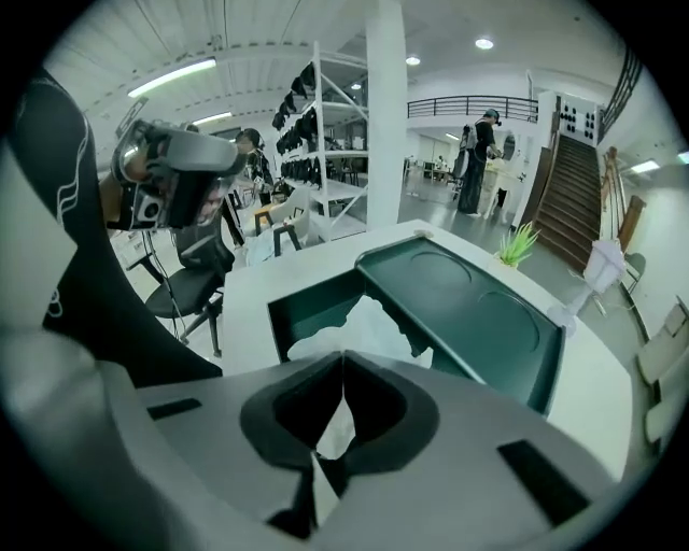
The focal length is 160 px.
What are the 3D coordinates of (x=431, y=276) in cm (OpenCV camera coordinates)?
(10.4, 0.4, 18.1)

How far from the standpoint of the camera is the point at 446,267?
192 millimetres

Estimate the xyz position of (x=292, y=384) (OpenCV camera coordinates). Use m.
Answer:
(-0.023, 0.050, 0.062)

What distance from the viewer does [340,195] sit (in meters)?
1.515

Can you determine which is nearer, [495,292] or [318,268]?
[495,292]

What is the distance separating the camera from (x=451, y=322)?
0.131 meters

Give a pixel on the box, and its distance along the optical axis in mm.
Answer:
[313, 301], 209 mm

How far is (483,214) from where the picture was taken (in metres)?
2.022

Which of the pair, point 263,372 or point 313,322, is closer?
point 263,372

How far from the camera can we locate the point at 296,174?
1772 millimetres

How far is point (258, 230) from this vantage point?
1191 mm

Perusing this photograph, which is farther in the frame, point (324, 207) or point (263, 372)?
point (324, 207)

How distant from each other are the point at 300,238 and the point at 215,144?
93.1 cm

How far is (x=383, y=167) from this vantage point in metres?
1.273

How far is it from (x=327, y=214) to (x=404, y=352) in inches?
60.74

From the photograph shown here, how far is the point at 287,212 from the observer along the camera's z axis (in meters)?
1.219

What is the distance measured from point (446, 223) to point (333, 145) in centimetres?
176.5

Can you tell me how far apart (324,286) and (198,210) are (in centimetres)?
16.8
